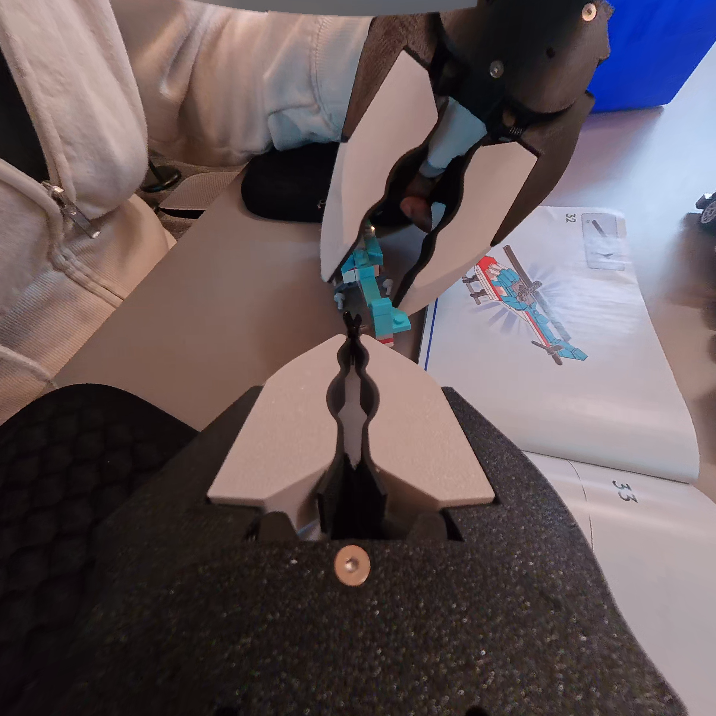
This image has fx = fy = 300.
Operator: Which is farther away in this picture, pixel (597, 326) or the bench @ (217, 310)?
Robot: the bench @ (217, 310)
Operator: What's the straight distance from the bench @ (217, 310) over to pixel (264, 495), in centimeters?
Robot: 18.5 cm
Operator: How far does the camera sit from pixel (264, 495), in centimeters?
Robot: 6.4 cm
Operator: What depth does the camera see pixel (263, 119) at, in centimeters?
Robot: 26.1 cm
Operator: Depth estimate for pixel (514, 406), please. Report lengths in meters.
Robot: 0.157 m
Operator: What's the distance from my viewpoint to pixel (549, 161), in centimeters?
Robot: 13.0 cm
